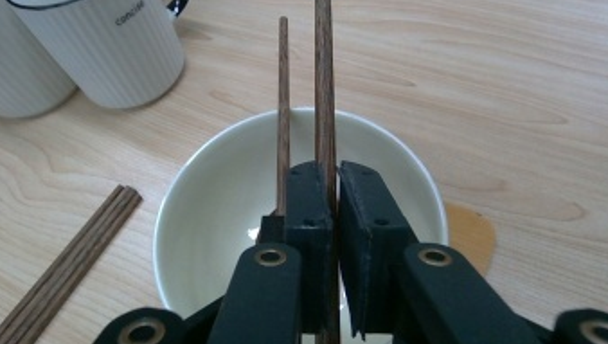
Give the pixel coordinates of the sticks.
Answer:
[324, 89]

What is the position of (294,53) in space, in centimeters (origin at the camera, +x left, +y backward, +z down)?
(0.8, -31.4, -9.6)

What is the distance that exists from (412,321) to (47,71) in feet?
1.053

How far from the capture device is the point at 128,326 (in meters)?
0.057

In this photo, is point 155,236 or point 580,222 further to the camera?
point 580,222

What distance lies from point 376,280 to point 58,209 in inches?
10.14

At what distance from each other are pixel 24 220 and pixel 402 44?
30.1cm

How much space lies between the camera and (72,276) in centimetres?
22.9

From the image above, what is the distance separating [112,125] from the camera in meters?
0.295

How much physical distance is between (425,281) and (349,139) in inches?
5.26

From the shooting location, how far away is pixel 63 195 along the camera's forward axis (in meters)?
0.265

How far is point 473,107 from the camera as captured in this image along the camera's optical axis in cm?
26.7

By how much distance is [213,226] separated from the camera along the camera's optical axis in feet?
0.652

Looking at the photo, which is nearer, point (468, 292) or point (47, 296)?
point (468, 292)

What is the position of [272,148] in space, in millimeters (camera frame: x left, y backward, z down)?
(17, -204, -12)

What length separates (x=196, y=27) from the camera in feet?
1.133

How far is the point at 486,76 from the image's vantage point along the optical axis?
279mm

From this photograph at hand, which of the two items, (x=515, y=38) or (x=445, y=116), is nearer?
(x=445, y=116)
